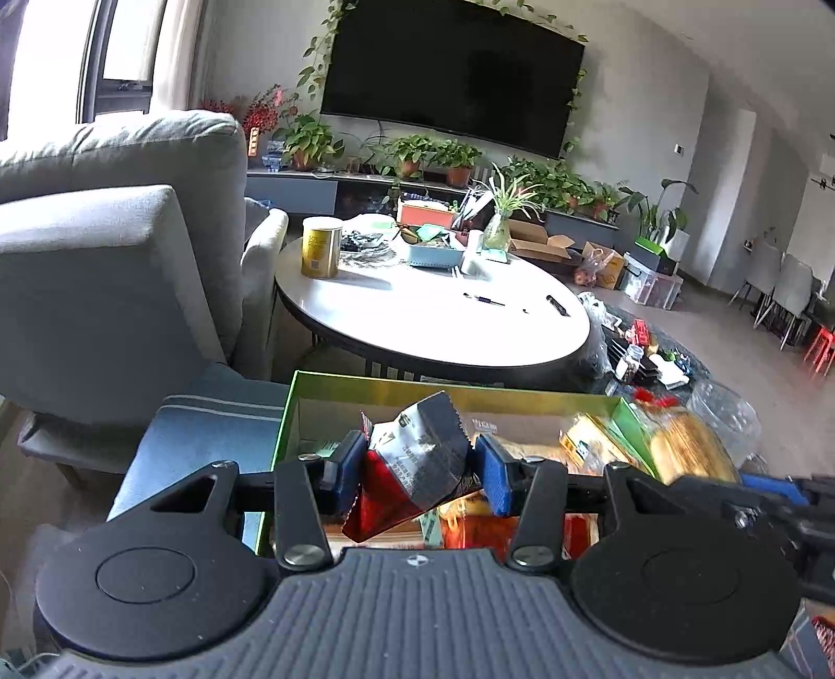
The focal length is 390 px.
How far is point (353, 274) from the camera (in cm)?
83.1
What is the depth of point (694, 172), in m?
2.792
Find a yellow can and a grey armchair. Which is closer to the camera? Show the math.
Yellow can: pixel (323, 232), depth ≈ 74.0 cm
Grey armchair: pixel (134, 279), depth ≈ 26.5 cm
Comparison: 26.5 < 74.0
Answer: grey armchair
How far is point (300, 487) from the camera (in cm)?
8.4
